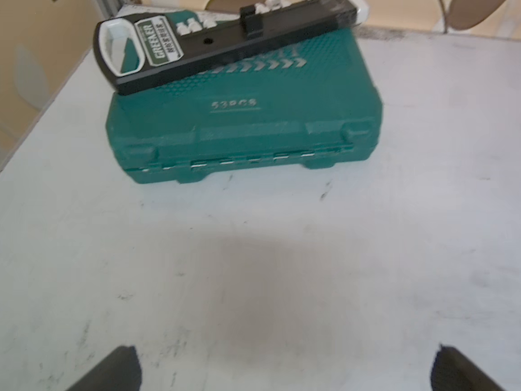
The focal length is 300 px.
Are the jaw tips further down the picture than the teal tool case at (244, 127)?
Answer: yes
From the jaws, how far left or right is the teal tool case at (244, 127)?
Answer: 3.6 centimeters to the left
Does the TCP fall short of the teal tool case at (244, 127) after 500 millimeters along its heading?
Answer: no
